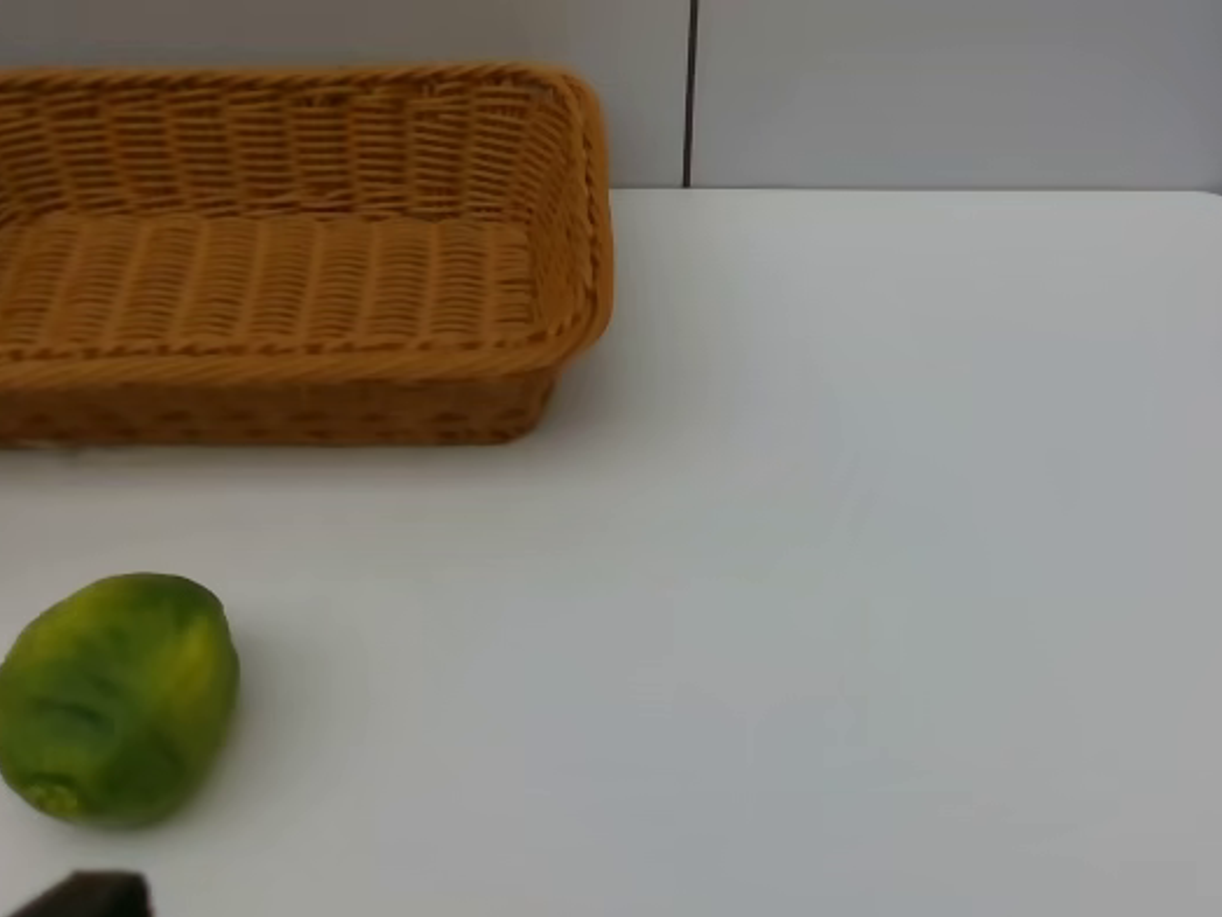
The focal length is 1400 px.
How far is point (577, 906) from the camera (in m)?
0.419
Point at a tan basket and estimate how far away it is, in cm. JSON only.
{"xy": [178, 255], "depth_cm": 62.3}
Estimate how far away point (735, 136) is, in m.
0.662
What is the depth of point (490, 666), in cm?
48.0
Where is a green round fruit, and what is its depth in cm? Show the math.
Position in the image: (110, 698)
Edges: (56, 814), (175, 576)
Apparent span = √((175 - 56)² + (814 - 576)²) = 266 px
Actual span ≈ 7.9 cm
Depth = focal length × actual span / apparent span = 1400 × 7.9 / 266 = 41.6 cm
